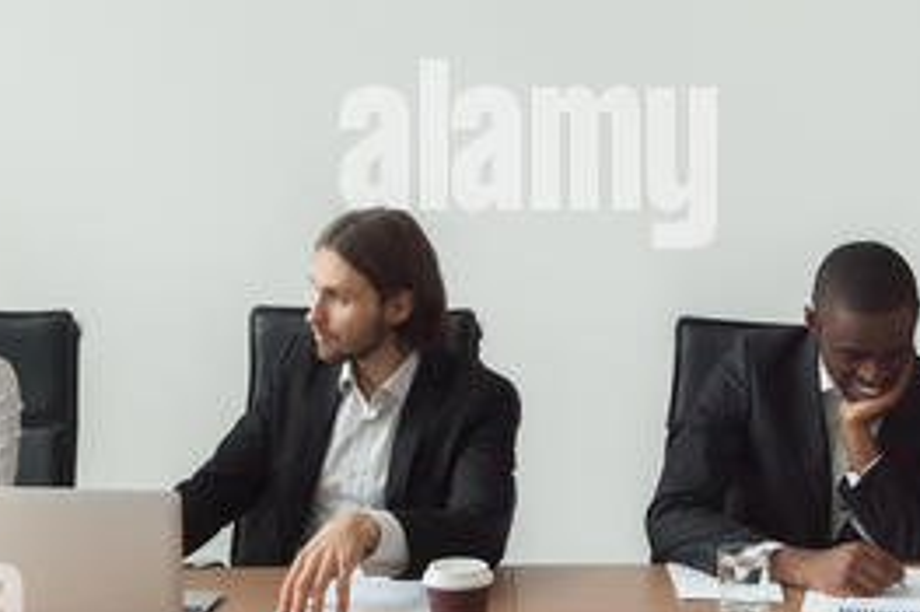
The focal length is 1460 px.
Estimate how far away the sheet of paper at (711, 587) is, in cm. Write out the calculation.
Edges: (667, 576), (784, 599)
True span ≈ 15.4 cm
Span in the image = sqrt((784 - 667)^2 + (599 - 576)^2) = 119 px
Distance from the camera = focal length * true span / span in the image = 1460 * 15.4 / 119 = 188.9 cm
